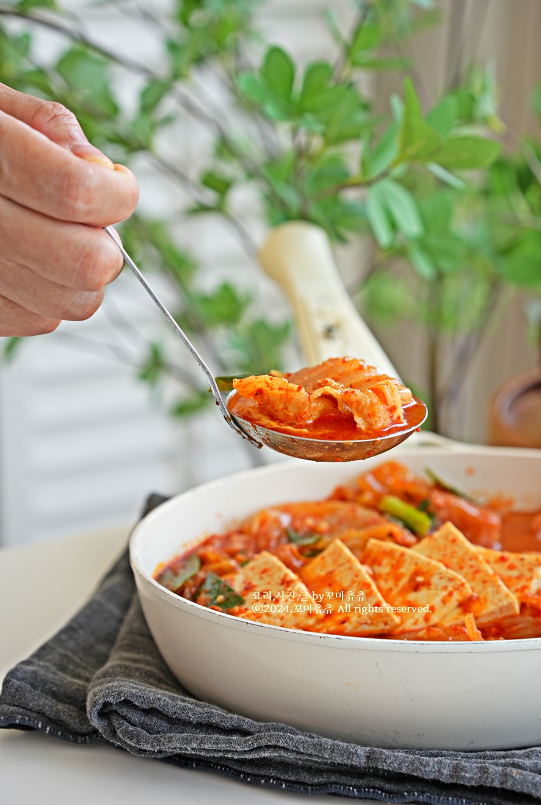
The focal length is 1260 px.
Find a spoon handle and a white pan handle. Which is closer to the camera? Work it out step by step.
Spoon handle: at (184, 341), depth: about 44.6 cm
White pan handle: at (319, 295), depth: about 63.4 cm
Compare the depths: 44.6 < 63.4
Closer: spoon handle
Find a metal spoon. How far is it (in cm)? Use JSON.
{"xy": [275, 437], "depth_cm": 47.5}
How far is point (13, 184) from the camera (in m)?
0.402
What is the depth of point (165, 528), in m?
0.569
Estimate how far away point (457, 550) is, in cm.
52.4
